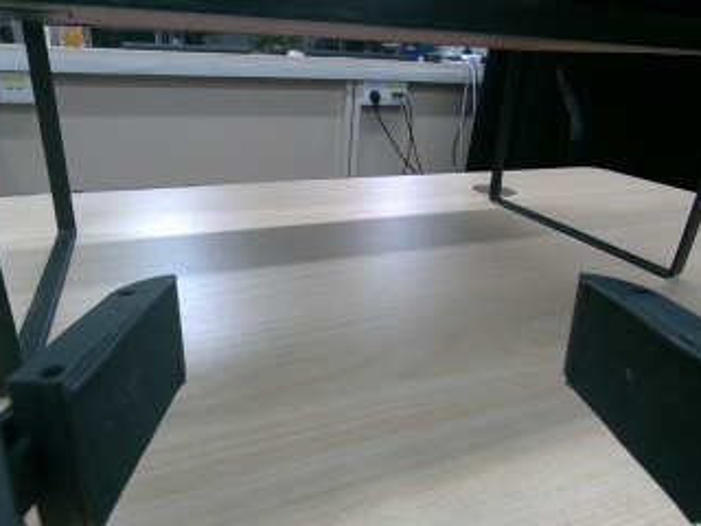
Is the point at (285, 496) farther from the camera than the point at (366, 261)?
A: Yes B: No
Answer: B: No
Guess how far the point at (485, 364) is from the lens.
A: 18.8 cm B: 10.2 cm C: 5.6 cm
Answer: A: 18.8 cm
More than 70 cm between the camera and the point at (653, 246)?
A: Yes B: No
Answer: B: No
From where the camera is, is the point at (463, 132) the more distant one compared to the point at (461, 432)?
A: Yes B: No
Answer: A: Yes
